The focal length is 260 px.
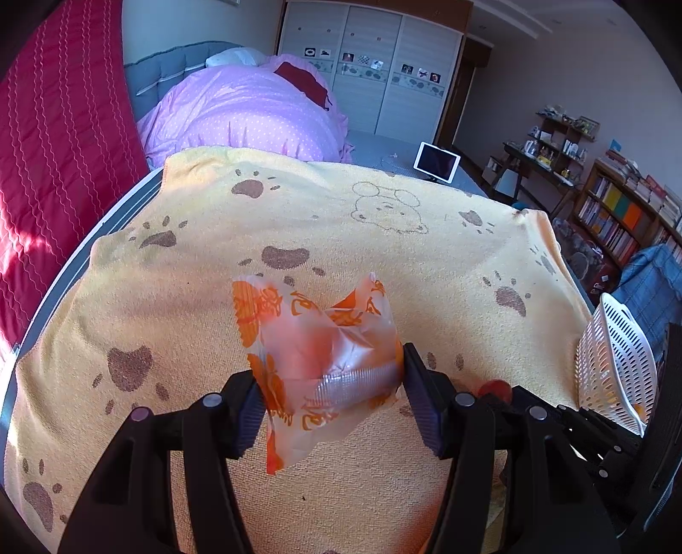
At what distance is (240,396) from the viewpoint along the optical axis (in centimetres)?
7.9

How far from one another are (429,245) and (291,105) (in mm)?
892

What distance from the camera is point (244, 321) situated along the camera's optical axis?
0.319ft

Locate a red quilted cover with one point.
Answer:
[55,141]

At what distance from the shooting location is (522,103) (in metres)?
2.292

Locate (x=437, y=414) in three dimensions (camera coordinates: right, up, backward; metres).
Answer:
(0.031, -0.041, -0.070)

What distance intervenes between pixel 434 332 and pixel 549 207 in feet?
9.715

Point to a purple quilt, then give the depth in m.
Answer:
(247, 111), 0.736 m

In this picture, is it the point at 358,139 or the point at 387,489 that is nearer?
the point at 387,489

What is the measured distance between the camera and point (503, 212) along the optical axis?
396 mm

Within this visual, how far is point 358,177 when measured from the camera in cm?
36.3

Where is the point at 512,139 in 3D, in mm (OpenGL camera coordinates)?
(2386, 1951, -2623)

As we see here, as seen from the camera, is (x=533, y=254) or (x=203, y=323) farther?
(x=533, y=254)

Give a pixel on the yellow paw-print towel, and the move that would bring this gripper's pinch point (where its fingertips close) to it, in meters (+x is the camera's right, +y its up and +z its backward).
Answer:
(341, 221), offset (0.003, 0.102, -0.159)

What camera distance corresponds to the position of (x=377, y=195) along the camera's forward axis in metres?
0.345

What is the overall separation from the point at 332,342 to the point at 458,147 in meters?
5.495

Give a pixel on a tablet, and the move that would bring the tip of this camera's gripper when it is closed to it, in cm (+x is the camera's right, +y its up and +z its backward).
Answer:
(437, 161), offset (53.8, 68.9, -113.0)

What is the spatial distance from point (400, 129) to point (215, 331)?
376.6 centimetres

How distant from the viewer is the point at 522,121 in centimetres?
236.3

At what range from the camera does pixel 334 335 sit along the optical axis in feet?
0.311

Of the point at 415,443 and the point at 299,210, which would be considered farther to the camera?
the point at 299,210
